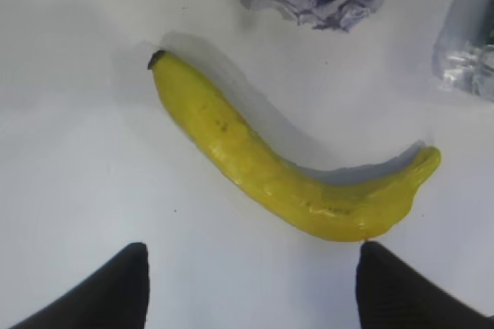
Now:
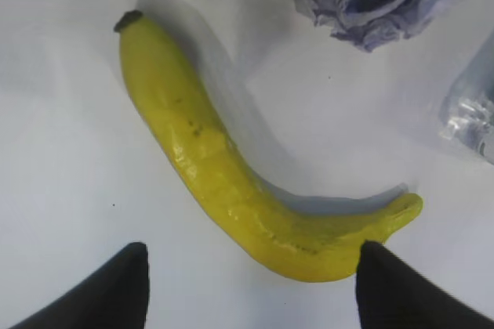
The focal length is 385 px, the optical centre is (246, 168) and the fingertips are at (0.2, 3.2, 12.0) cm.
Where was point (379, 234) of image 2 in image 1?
[406, 187]
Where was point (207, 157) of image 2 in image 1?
[236, 146]
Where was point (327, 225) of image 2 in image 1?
[356, 189]
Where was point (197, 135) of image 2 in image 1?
[225, 130]
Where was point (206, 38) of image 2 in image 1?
[217, 58]
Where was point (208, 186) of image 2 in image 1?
[242, 170]
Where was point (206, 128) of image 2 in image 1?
[230, 123]
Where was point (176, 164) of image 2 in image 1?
[214, 158]
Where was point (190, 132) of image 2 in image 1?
[219, 129]
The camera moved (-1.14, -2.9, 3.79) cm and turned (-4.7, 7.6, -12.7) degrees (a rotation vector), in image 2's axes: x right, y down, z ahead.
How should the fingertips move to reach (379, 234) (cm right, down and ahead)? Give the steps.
In image 1: (406, 187)
Lens distortion: small
With the camera's turn undone = (406, 187) rotated by (4.7, -7.6, 12.7) degrees = (345, 183)
Parallax in y = 183 - 234 = -51 px
Pixels from centre = 183 - 168 = 15 px
Depth = (focal length * move down - pixels from centre * move ahead) / parallax = (385 * (-2.9) - 15 * 3.79) / (-51) = (-1116.5 - 56.85) / (-51) = -1173.35 / (-51) = 23.0 cm
Right of the camera = (x - centre x) * depth / focal length = (379 - 246) * 23.0 / 385 = 7.9 cm
Down from the camera = (y - centre y) * depth / focal length = (234 - 168) * 23.0 / 385 = 3.9 cm
Offset = (right, down, depth) - fingertips = (7.9, 3.9, 23.0) - (0.2, 3.2, 12.0) = (7.7, 0.7, 11.0) cm
Between the fingers? no
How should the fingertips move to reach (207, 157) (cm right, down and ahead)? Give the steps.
In image 1: (236, 146)
Lens distortion: small
With the camera's turn undone = (236, 146) rotated by (4.7, -7.6, 12.7) degrees = (193, 106)
Parallax in y = 106 - 157 = -51 px
Pixels from centre = 106 - 168 = -62 px
Depth = (focal length * move down - pixels from centre * move ahead) / parallax = (385 * (-2.9) - (-62) * 3.79) / (-51) = (-1116.5 - (-234.98)) / (-51) = -881.52 / (-51) = 17.3 cm
Right of the camera = (x - centre x) * depth / focal length = (207 - 246) * 17.3 / 385 = -1.8 cm
Down from the camera = (y - centre y) * depth / focal length = (157 - 168) * 17.3 / 385 = -0.5 cm
Offset = (right, down, depth) - fingertips = (-1.8, -0.5, 17.3) - (0.2, 3.2, 12.0) = (-2.0, -3.7, 5.3) cm
Between the fingers? no
